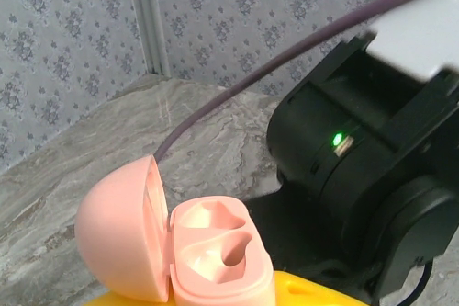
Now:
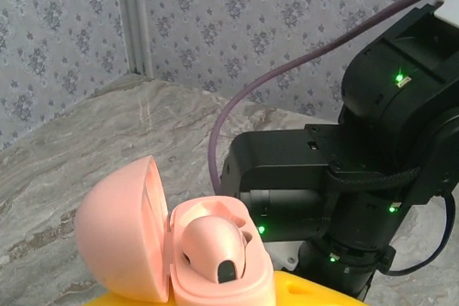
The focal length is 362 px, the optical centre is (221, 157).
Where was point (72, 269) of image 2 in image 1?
hidden
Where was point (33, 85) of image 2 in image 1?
[59, 90]
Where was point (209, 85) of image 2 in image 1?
[224, 80]
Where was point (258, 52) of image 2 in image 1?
[270, 46]
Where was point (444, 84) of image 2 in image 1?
moved
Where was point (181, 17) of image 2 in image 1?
[194, 17]
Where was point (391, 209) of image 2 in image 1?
moved
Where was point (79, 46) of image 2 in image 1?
[99, 51]
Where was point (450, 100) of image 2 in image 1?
moved
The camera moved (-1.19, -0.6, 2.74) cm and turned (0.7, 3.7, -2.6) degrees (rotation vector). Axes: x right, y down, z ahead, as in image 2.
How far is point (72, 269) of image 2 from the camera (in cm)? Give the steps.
In image 1: hidden, so can't triangulate
Depth by eye ≈ 41.3 cm
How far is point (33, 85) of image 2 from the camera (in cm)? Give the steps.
In image 1: (59, 90)
Lens distortion: small
With the camera's turn undone = (59, 90) rotated by (-0.7, -3.7, 2.6) degrees = (34, 84)
Shift in x = 34 - 33 = 1 px, too small to triangulate
Depth by eye ≈ 64.7 cm
